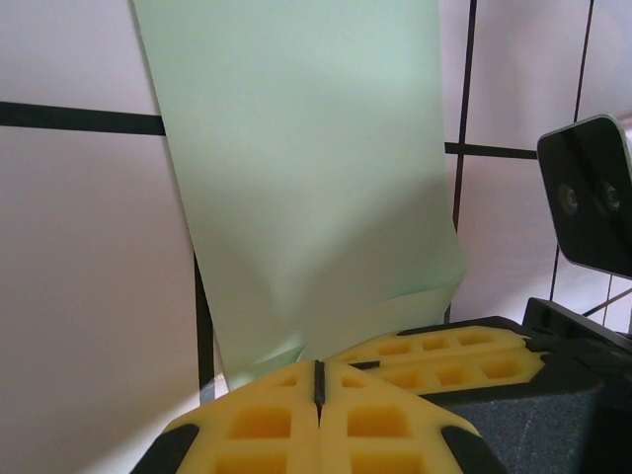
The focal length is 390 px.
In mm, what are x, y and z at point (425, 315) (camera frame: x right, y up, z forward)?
(41, -28, 145)

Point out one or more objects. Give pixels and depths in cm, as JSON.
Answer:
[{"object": "sheet", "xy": [307, 178], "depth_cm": 10.5}]

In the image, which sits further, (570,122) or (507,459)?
(570,122)

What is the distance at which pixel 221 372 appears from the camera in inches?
3.87

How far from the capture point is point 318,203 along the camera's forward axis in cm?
10.8

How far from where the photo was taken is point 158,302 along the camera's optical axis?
0.09 metres

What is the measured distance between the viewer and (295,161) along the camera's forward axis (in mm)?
101

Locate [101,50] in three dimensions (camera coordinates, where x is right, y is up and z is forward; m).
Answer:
(-0.040, 0.035, 0.072)

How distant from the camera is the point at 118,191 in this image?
7.7 cm

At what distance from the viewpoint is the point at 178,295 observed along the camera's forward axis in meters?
0.09

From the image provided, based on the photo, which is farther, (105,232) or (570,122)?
(570,122)

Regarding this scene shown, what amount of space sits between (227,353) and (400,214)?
70mm

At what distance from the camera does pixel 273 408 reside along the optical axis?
0.234ft

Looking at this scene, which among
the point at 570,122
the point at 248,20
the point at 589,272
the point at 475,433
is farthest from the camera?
the point at 589,272

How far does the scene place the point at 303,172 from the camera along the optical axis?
0.339 ft

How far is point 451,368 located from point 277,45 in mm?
91

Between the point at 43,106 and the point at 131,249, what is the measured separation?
0.03 metres

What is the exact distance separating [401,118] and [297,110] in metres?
0.04
